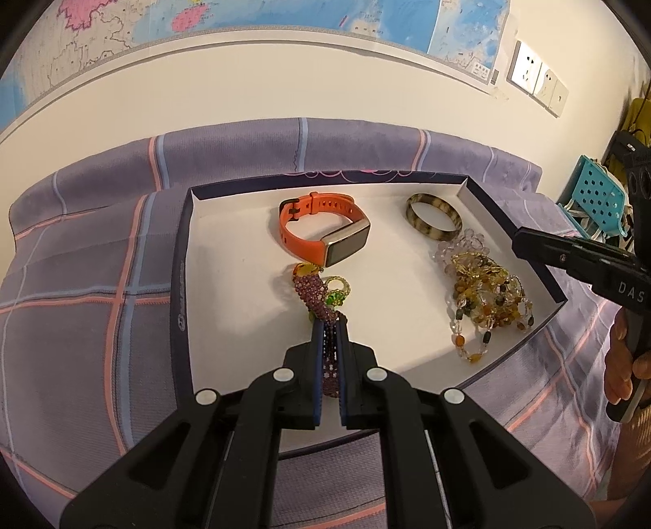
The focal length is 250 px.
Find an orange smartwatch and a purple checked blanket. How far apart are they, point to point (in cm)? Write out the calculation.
Orange smartwatch: pixel (344, 241), depth ≈ 16.4 cm
Purple checked blanket: pixel (116, 224), depth ≈ 16.5 cm
Difference across the image ≈ 20.4 cm
Depth difference = 16.5 - 16.4 = 0.1 cm
Straight-line distance = √(difference across the image² + depth difference²) = √(20.4² + 0.1²) = 20.4 cm
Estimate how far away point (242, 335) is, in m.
0.135
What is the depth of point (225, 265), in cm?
16.3
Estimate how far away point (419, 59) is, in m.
0.220
